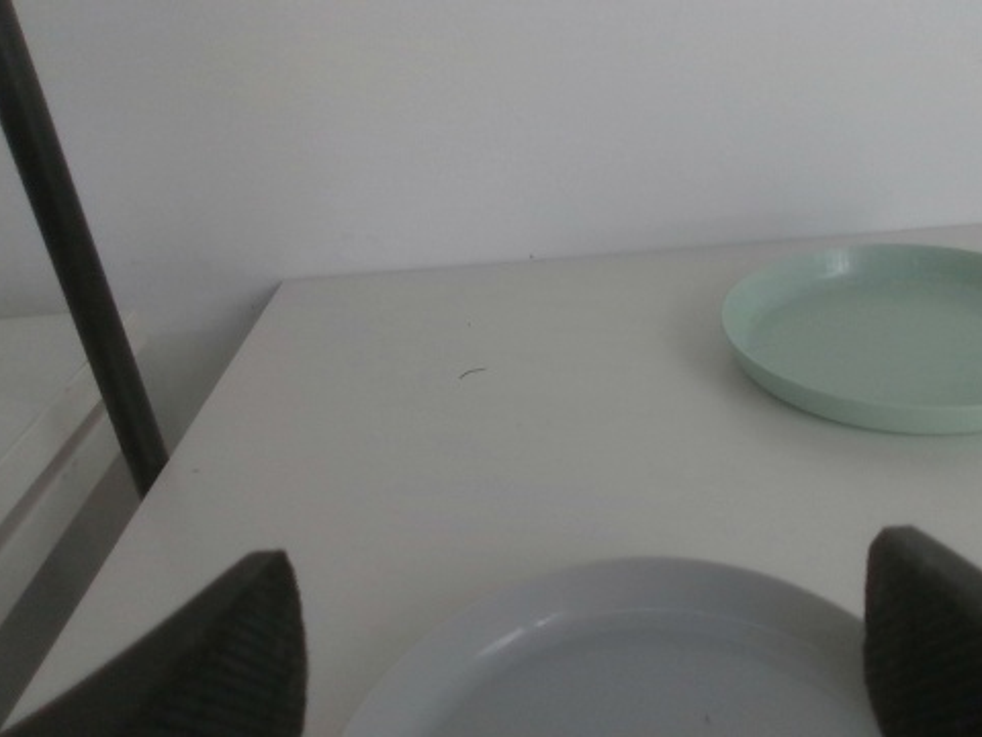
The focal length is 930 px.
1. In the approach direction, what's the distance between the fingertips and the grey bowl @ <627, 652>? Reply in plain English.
Moving straight along its axis, the tool tip reaches the level of the grey bowl @ <627, 652> after 173 mm.
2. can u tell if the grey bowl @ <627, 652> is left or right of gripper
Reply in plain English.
In this image, the grey bowl @ <627, 652> sits on the gripper's right.
